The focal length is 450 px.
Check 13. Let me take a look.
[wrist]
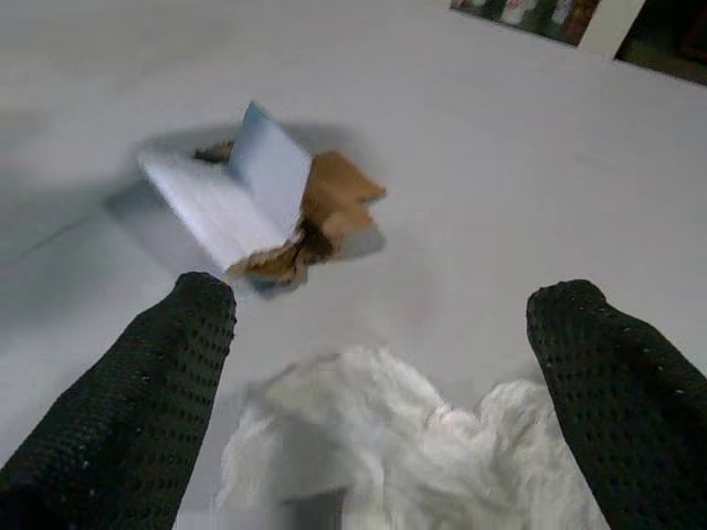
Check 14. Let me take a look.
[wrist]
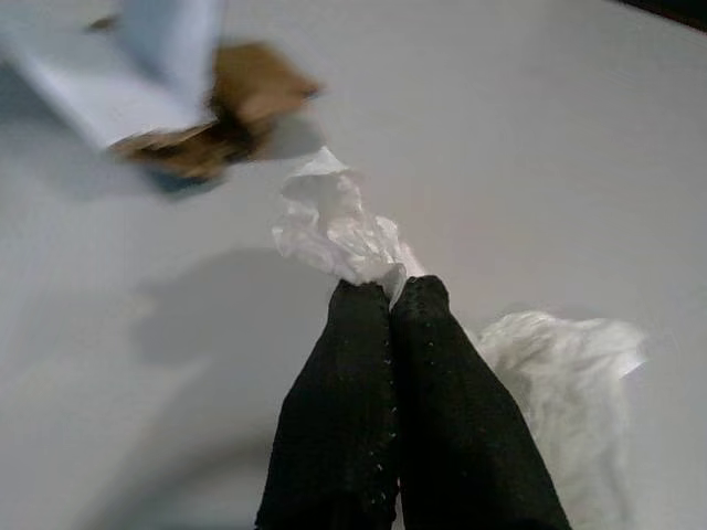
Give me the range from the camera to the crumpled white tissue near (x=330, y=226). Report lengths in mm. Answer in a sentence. I'd estimate 102 mm.
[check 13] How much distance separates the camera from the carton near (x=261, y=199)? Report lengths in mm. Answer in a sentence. It's roughly 198 mm from the lens.
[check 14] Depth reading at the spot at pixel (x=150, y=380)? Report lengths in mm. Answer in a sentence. Its depth is about 118 mm.
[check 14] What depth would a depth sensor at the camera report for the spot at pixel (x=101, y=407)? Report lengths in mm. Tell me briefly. 112 mm from the camera.
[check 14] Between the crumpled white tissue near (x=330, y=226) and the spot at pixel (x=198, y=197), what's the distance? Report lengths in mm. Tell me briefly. Best guess: 75 mm.
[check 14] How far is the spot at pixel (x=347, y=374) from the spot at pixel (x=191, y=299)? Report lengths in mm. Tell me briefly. 83 mm
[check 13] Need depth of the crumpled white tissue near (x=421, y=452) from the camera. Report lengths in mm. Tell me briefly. Around 144 mm.
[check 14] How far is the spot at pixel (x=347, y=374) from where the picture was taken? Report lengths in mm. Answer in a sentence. I'd say 62 mm.
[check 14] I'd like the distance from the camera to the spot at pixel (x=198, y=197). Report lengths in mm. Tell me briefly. 157 mm.
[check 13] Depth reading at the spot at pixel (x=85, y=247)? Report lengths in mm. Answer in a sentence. It's roughly 189 mm from the lens.
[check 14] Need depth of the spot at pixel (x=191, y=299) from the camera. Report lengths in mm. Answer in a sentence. Its depth is about 131 mm.
